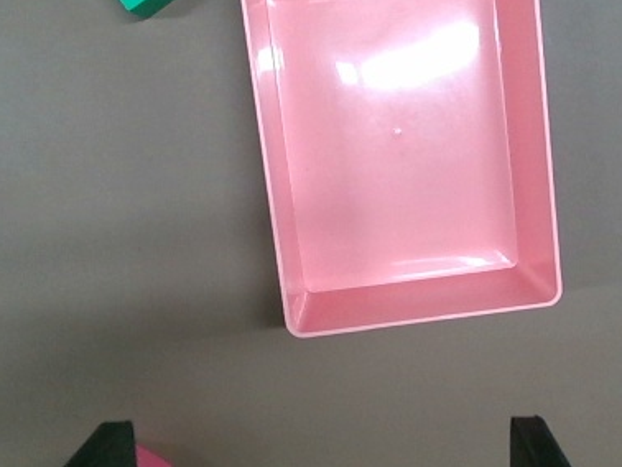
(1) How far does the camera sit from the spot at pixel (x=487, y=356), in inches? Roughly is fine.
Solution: About 26 inches
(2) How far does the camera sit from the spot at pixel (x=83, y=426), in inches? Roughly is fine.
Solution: About 27 inches
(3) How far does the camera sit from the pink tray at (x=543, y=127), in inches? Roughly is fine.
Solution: About 20 inches
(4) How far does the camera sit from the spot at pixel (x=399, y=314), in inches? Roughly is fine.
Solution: About 23 inches
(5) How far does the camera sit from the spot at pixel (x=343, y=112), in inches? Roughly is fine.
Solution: About 24 inches
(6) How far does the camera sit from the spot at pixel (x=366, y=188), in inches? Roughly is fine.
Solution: About 25 inches
